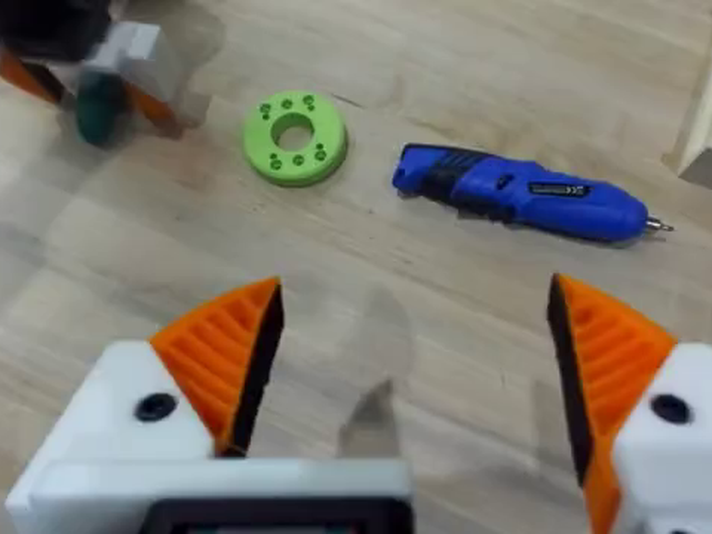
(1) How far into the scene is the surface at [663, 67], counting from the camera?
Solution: 48.8 centimeters
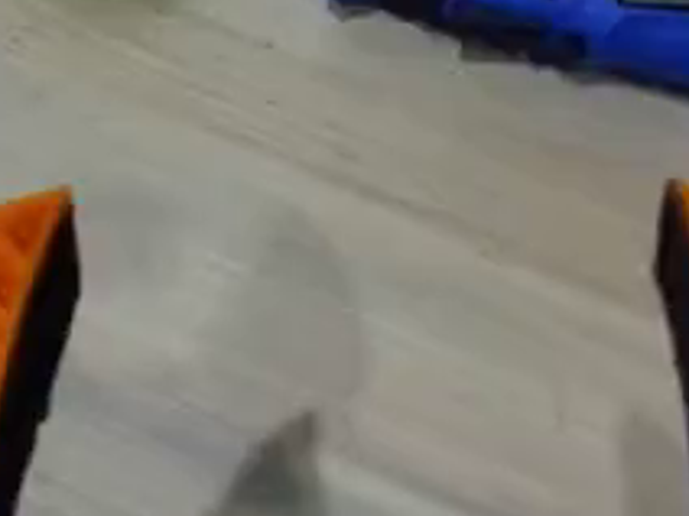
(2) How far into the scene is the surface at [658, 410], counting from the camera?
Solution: 42.8 centimeters
